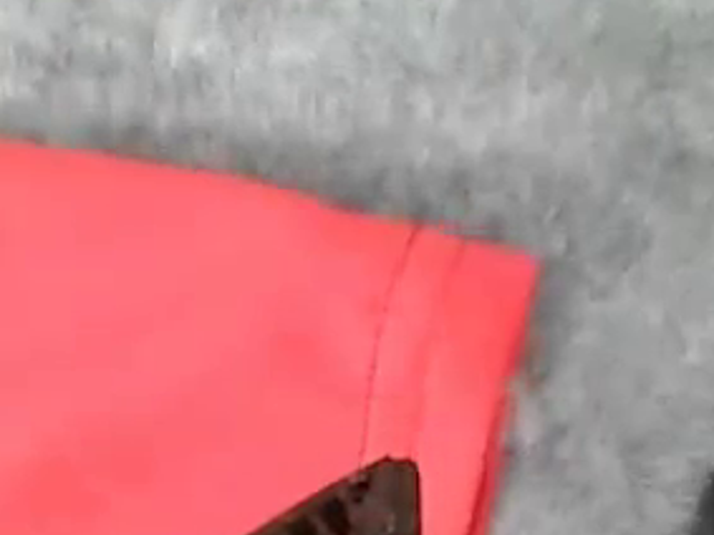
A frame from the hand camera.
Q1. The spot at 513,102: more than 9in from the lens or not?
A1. No.

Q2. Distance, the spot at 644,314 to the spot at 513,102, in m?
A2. About 0.035m apart.

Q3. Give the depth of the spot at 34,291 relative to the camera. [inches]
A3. About 5.9in.

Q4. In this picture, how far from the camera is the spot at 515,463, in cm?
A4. Roughly 16.4cm from the viewpoint.

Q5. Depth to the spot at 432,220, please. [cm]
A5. Roughly 15.7cm.

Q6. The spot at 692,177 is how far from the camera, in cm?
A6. Somewhere near 15.2cm.

